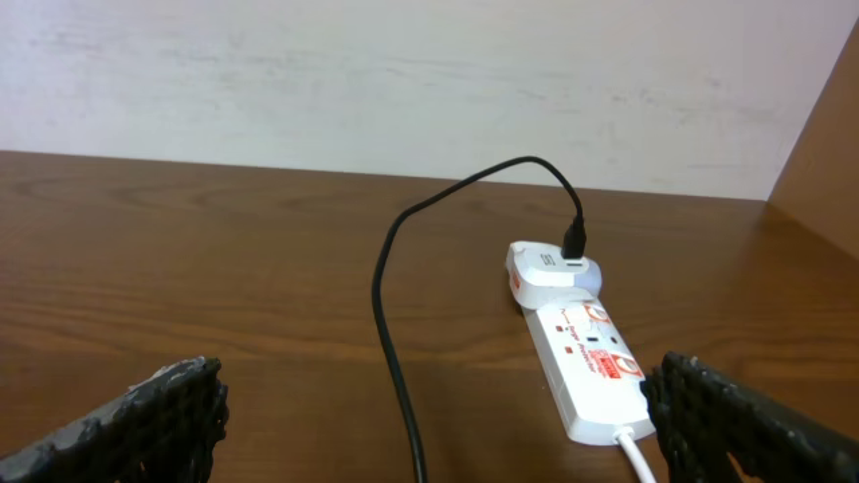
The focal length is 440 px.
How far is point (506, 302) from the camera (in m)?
0.396
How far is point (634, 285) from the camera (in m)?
0.435
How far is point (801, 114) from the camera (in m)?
0.598
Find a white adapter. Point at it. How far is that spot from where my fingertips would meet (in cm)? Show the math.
Where the fingertips would meet: at (424, 399), depth ≈ 9.5 cm
White adapter: at (595, 374), depth ≈ 30.1 cm
Forward = object depth − fingertip depth = 30.1 − 9.5 = 20.6 cm
Right of the fingertips ≈ 11.8 cm
Down from the fingertips ≈ 5.9 cm
Distance = √(forward² + right² + down²) = √(20.6² + 11.8² + 5.9²) = 24.5 cm
